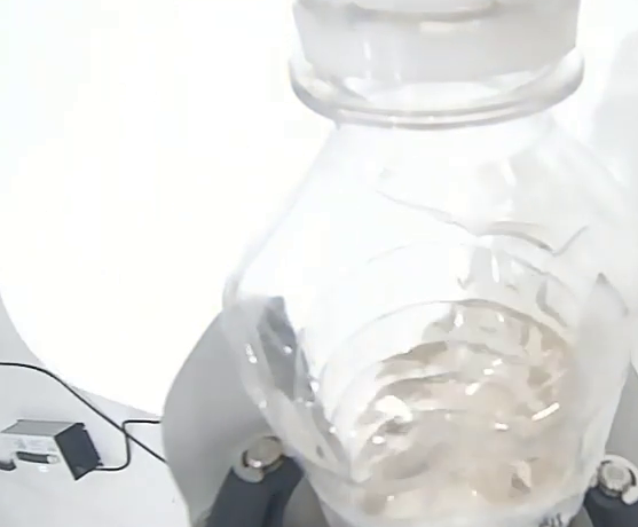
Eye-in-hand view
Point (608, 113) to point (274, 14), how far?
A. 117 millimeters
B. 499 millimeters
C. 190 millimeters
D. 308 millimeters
A
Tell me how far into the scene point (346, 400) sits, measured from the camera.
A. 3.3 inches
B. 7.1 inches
A
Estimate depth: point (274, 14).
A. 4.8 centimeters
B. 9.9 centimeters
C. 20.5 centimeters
C
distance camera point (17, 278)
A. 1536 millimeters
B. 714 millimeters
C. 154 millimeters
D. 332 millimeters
D
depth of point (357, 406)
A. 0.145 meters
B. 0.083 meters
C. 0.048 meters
B
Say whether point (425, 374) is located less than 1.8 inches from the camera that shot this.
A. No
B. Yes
A
